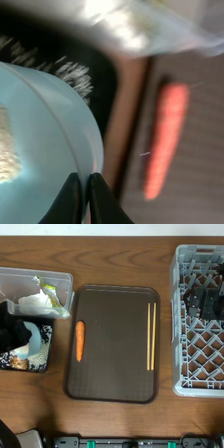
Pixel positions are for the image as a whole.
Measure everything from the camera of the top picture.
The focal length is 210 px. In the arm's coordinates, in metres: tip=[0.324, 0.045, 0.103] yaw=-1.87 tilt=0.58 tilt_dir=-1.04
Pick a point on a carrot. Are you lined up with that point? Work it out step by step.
Carrot: at (167, 141)
Spot straight below the gripper: (37, 140)
Offset right in the image ≈ 0.137 m
Offset up in the image ≈ -0.005 m
Image right, in the arm's axes = (cos(yaw), sin(yaw)) = (cos(-1.87), sin(-1.87)) = (-0.295, -0.956)
Image up, in the arm's axes = (-sin(yaw), cos(yaw)) = (0.956, -0.295)
Move = offset right * image right + offset up * image up = 0.137 * (-0.295, -0.956) + (-0.005) * (0.956, -0.295) = (-0.045, -0.129) m
New position = tip + move = (0.324, 0.045) + (-0.045, -0.129) = (0.279, -0.084) m
Distance to move = sqrt((-0.045)^2 + (-0.129)^2) = 0.137 m
Lined up (within 0.02 m)? 0.137 >= 0.02, so no
